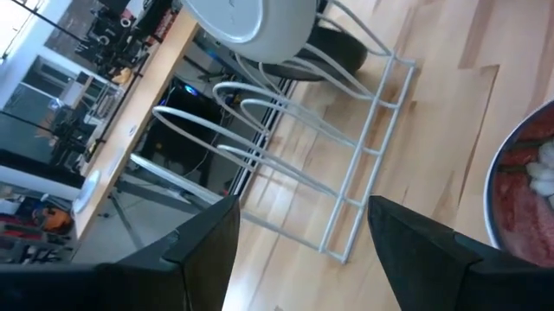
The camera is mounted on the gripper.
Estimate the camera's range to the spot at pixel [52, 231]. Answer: Roughly 430.2cm.
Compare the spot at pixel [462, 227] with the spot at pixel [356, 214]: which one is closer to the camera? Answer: The spot at pixel [462, 227].
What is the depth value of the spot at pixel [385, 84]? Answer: Roughly 41.3cm.
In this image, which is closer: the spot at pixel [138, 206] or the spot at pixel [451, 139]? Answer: The spot at pixel [451, 139].
